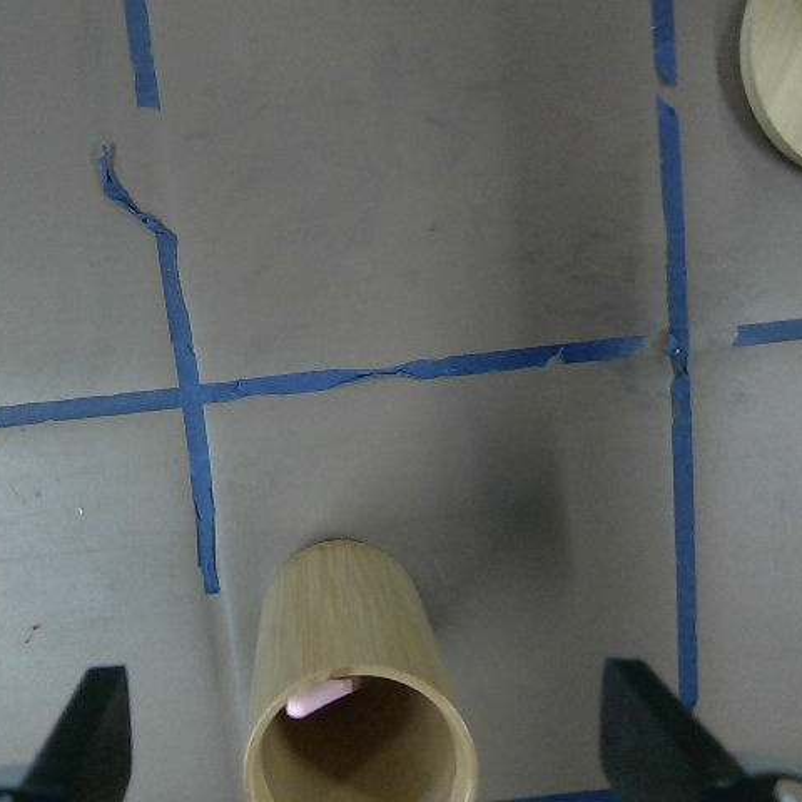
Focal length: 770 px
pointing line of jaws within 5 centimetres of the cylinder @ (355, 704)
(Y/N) N
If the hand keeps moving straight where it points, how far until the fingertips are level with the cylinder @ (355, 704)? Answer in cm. Approx. 20 centimetres.
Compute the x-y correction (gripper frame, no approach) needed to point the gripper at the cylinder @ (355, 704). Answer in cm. 1 centimetre right, then 10 centimetres down.
